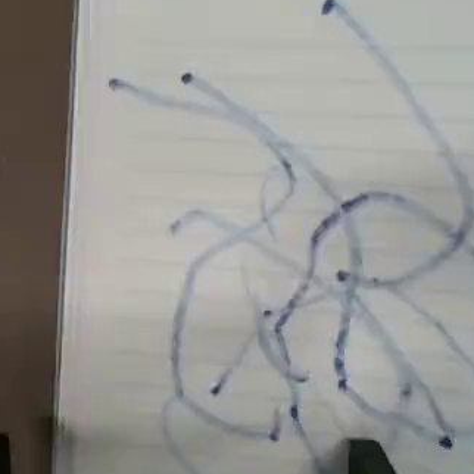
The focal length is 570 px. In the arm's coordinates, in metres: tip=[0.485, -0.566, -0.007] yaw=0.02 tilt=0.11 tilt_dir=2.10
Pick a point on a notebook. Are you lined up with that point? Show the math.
Notebook: at (371, 208)
Going straight down, the gripper lands at: (181, 445)
Offset right in the image ≈ 0.048 m
Offset up in the image ≈ 0.064 m
Image right, in the arm's axes = (cos(yaw), sin(yaw)) = (cos(0.02), sin(0.02)) = (1.000, 0.020)
Image up, in the arm's axes = (-sin(yaw), cos(yaw)) = (-0.020, 1.000)
Move = offset right × image right + offset up × image up = 0.048 × (1.000, 0.020) + 0.064 × (-0.020, 1.000) = (0.047, 0.065) m
New position = tip + move = (0.485, -0.566) + (0.047, 0.065) = (0.532, -0.501) m
Length of the move = √(0.047² + 0.065²) = 0.080 m
Lined up (within 0.02 m)? 0.080 ≥ 0.02, so no
